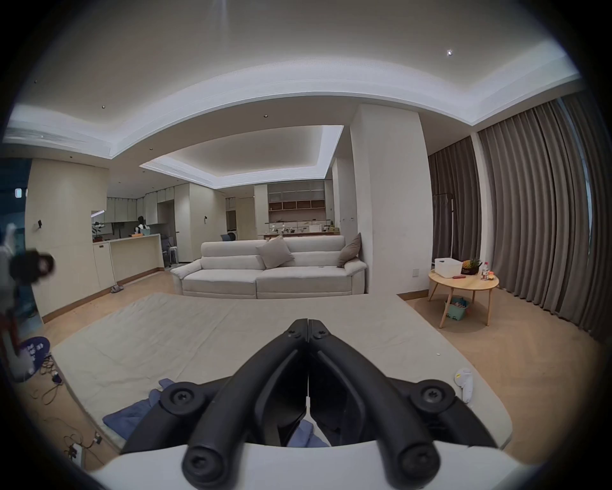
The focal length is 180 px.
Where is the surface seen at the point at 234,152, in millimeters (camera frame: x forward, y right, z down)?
(3588, -1630, -2130)

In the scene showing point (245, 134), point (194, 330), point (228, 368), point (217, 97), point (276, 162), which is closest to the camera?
point (228, 368)

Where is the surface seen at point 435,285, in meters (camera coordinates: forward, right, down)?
(1.734, 1.509, 0.464)

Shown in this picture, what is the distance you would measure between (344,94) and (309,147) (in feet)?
7.762

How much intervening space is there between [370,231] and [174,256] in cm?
547.8

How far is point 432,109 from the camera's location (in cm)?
150.3

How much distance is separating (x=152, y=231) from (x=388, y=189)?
21.382 ft

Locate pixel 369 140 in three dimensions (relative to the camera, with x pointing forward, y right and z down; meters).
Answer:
(1.704, 0.699, -1.148)

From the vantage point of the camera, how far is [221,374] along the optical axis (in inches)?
19.11

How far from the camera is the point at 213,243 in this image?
2.760 m

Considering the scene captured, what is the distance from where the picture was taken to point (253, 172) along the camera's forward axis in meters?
5.393

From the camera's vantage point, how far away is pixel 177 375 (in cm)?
42.9

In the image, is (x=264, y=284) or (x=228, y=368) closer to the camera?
(x=228, y=368)

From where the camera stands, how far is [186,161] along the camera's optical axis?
11.497ft

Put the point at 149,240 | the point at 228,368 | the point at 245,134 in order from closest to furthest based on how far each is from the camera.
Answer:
the point at 228,368 → the point at 245,134 → the point at 149,240

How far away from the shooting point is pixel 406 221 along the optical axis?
181.0 centimetres

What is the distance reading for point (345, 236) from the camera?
390.5cm

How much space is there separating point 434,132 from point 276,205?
15.762ft

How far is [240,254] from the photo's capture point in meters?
2.688

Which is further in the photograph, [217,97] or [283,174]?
[283,174]

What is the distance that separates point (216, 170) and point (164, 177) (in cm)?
161.1

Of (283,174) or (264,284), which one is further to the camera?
(283,174)

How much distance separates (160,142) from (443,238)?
5.280m
